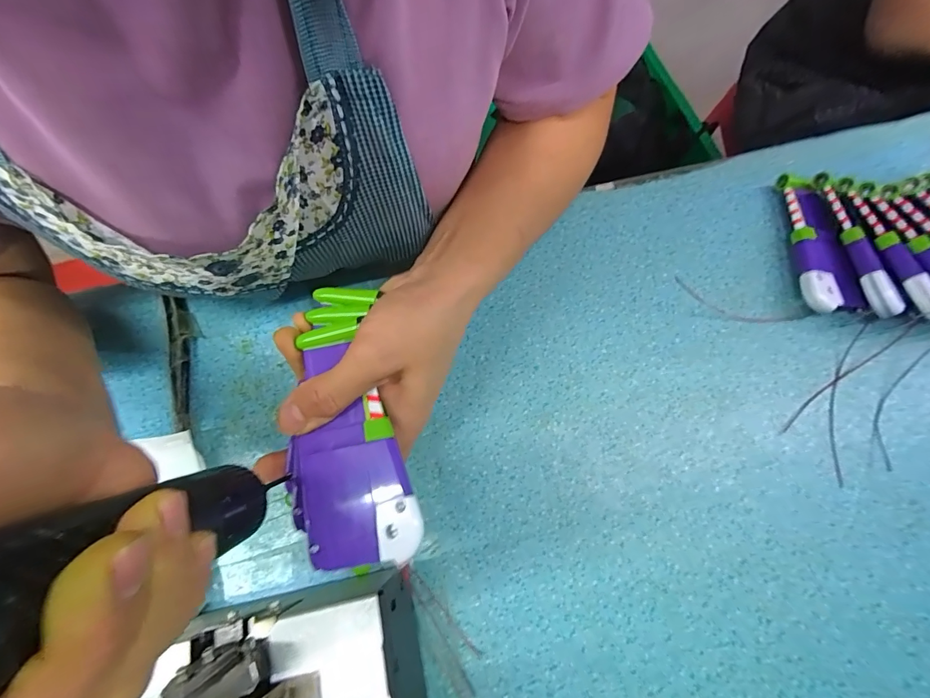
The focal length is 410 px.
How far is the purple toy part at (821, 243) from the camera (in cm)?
31.4
